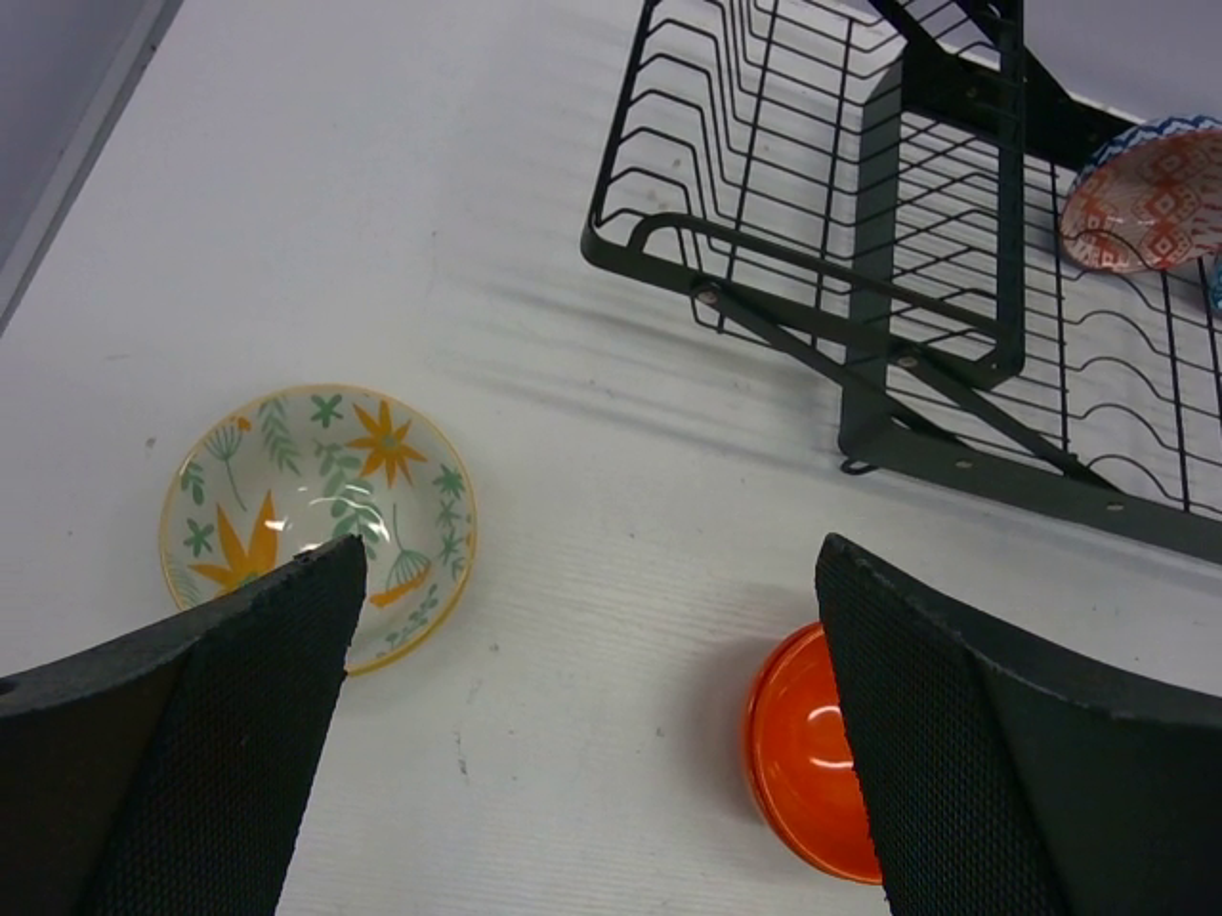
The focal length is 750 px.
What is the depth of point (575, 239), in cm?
44.6
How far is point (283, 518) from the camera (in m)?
0.34
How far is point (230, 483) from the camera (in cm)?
31.5
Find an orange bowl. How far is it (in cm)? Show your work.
Pixel: (804, 787)
Edges: (773, 653), (823, 869)
Size in the image = sqrt((823 - 773)**2 + (869 - 653)**2) = 222 px
Actual size ~ 9.4 cm
Distance from the camera = focal length * actual size / size in the image = 750 * 9.4 / 222 = 31.8 cm
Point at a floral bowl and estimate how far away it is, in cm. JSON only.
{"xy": [312, 466], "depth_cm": 34.1}
